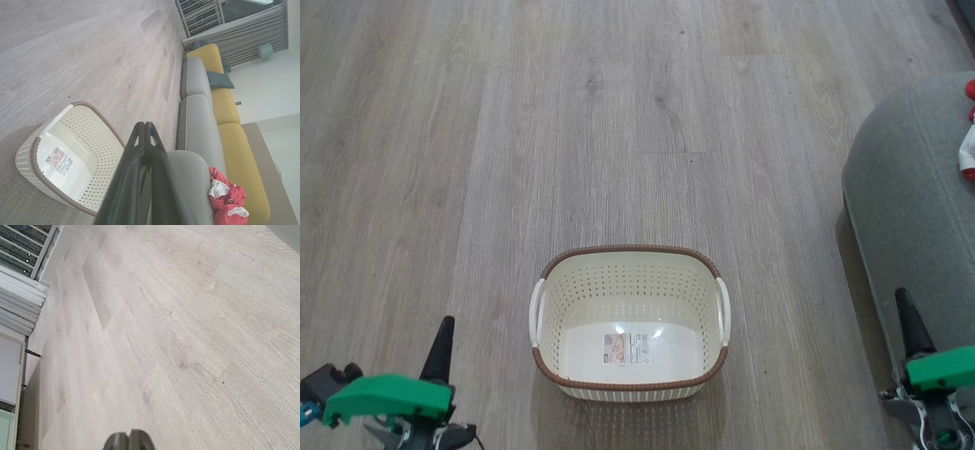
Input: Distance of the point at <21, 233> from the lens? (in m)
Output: 4.02
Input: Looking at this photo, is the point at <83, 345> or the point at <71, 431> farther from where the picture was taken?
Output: point at <83, 345>
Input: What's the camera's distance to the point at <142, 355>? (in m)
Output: 1.24
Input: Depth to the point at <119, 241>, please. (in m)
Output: 2.12
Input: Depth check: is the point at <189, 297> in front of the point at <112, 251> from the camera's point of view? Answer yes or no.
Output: yes
